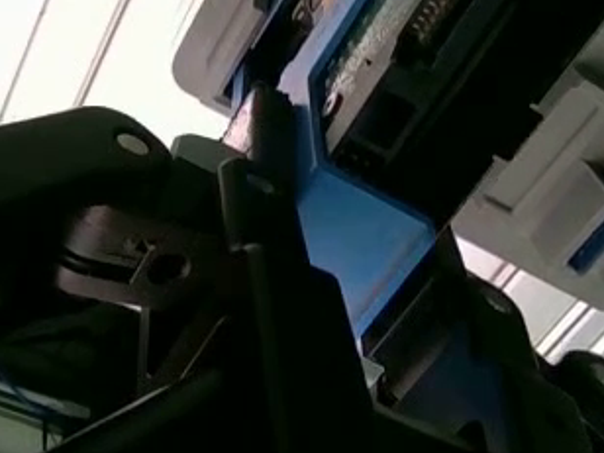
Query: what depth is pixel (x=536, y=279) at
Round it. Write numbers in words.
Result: Thirty-two centimetres.
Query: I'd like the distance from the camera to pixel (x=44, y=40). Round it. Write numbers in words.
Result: Twenty-six centimetres.
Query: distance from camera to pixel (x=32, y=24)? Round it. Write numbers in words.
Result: Twenty-six centimetres.
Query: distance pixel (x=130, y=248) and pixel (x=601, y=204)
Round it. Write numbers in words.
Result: Twenty-one centimetres.
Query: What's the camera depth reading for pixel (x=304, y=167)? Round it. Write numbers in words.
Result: Thirteen centimetres.
